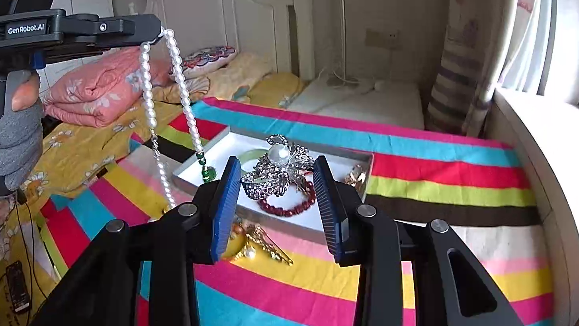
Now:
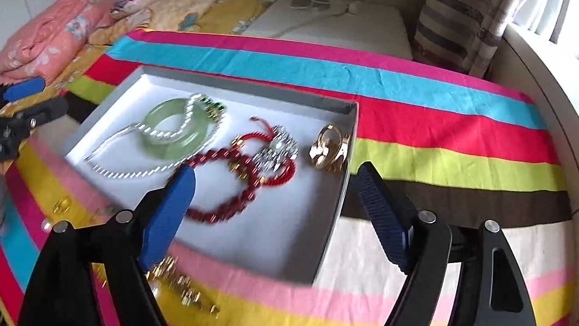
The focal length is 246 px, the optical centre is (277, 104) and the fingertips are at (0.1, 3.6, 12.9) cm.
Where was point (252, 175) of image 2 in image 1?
[313, 190]
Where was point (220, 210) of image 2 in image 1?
[294, 208]
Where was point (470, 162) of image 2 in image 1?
[447, 188]
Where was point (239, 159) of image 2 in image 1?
[304, 184]
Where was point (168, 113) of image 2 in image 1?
[252, 157]
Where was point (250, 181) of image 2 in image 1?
[312, 193]
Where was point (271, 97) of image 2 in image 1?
[320, 151]
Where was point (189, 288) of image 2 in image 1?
[274, 250]
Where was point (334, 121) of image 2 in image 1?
[358, 165]
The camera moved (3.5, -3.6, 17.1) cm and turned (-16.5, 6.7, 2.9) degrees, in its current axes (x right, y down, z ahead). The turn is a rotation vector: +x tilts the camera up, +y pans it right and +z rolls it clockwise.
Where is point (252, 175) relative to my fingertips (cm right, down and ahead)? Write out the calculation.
Match in image 1: (313, 190)
Lens distortion: too large to triangulate
Estimated depth ≈ 19.5 cm
Right of the camera ≈ -2.0 cm
Down from the camera ≈ 5.8 cm
Offset = (right, down, depth) - fingertips = (-2.0, 5.8, 19.5) - (0.1, 3.6, 12.9) = (-2.1, 2.2, 6.6) cm
Between the fingers? no
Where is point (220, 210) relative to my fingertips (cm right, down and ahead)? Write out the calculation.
Match in image 1: (294, 208)
Lens distortion: small
With the camera's turn undone = (294, 208) rotated by (16.5, -6.7, -2.9) degrees = (268, 131)
Parallax in y = 131 - 210 = -79 px
Pixels from centre = 131 - 104 = 27 px
Depth = (focal length * move down - pixels from centre * move ahead) / parallax = (246 * (-3.6) - 27 * 17.1) / (-79) = (-885.6 - 461.7) / (-79) = -1347.3 / (-79) = 17.1 cm
Right of the camera ≈ -4.4 cm
Down from the camera ≈ 8.0 cm
Offset = (right, down, depth) - fingertips = (-4.4, 8.0, 17.1) - (0.1, 3.6, 12.9) = (-4.5, 4.4, 4.2) cm
Between the fingers? no
